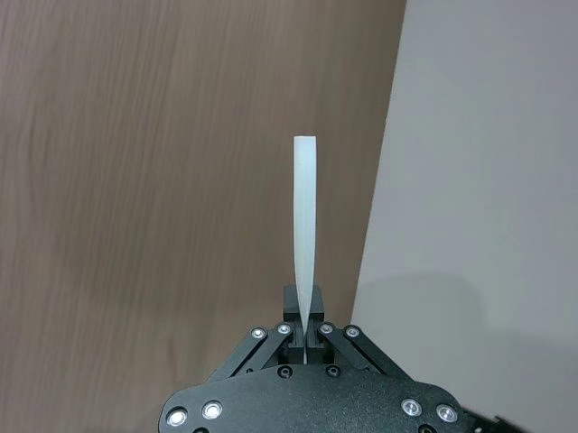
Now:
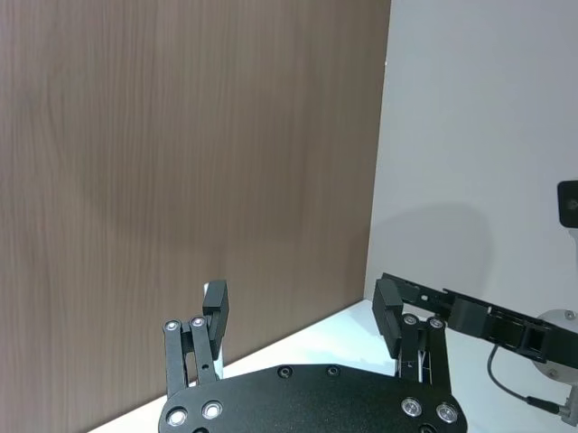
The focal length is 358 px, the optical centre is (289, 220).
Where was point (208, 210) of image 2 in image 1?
[200, 270]
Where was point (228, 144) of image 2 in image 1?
[231, 197]
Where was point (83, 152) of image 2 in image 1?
[65, 199]
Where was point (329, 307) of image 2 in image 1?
hidden
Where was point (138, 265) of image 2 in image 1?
[111, 337]
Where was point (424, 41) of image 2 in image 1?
[431, 106]
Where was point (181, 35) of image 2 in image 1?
[200, 73]
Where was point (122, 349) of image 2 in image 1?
out of view
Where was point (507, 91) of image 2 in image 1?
[513, 169]
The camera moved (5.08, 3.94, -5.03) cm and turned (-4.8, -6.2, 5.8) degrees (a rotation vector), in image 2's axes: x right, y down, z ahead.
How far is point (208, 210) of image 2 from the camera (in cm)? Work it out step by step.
Match in image 1: (200, 270)
Lens distortion: small
Corrected for the turn = (200, 270) rotated by (4.8, 6.2, -5.8) degrees = (245, 246)
Disparity in x = 245 - 208 = 37 px
Pixels from centre = 245 - 289 = -44 px
Depth = (focal length * move right - pixels from centre * move ahead) / disparity = (358 * 5.08 - (-44) * (-5.03)) / 37 = (1818.64 - 221.32) / 37 = 1597.32 / 37 = 43.2 cm
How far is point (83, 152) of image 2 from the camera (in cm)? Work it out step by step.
Match in image 1: (65, 199)
Lens distortion: small
Corrected for the turn = (65, 199) rotated by (4.8, 6.2, -5.8) degrees = (112, 191)
Disparity in y = 191 - 152 = 39 px
Pixels from centre = 191 - 220 = -29 px
Depth = (focal length * move down - pixels from centre * move ahead) / disparity = (358 * 3.94 - (-29) * (-5.03)) / 39 = (1410.52 - 145.87) / 39 = 1264.65 / 39 = 32.4 cm
